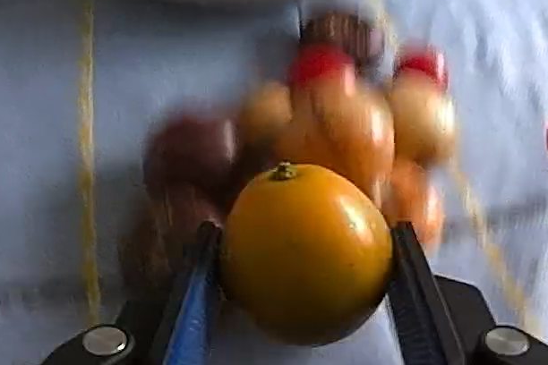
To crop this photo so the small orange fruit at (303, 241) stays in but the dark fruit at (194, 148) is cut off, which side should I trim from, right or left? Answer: left
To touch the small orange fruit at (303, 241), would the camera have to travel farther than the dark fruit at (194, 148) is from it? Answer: no
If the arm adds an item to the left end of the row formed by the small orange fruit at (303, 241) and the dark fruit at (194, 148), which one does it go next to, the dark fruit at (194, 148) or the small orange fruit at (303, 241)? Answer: the dark fruit
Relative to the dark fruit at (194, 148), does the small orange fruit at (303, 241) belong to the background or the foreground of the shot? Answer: the foreground
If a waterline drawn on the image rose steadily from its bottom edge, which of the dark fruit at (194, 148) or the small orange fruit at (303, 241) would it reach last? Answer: the dark fruit
